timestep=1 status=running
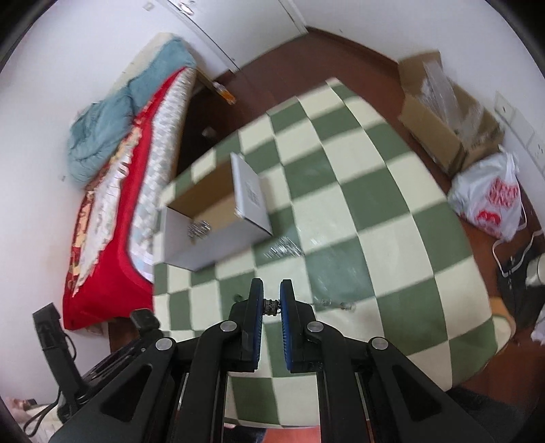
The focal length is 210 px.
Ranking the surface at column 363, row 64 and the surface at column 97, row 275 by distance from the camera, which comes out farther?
surface at column 363, row 64
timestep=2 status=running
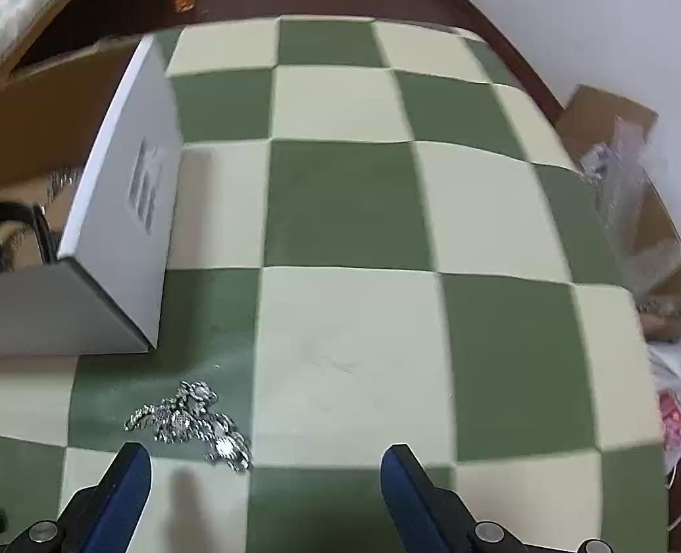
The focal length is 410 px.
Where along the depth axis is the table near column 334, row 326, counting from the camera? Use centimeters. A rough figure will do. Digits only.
16
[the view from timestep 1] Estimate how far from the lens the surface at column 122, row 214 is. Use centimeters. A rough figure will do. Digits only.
56
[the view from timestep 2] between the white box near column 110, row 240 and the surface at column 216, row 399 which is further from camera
surface at column 216, row 399
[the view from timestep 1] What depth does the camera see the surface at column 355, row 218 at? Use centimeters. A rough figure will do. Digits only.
25
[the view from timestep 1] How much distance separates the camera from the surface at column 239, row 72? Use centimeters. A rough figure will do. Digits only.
166
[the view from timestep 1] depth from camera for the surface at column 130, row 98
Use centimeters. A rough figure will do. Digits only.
135
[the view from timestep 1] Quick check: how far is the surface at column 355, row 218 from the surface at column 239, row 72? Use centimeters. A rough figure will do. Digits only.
217
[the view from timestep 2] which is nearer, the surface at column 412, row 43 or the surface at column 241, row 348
surface at column 241, row 348
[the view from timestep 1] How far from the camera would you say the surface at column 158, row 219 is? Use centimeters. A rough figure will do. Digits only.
51
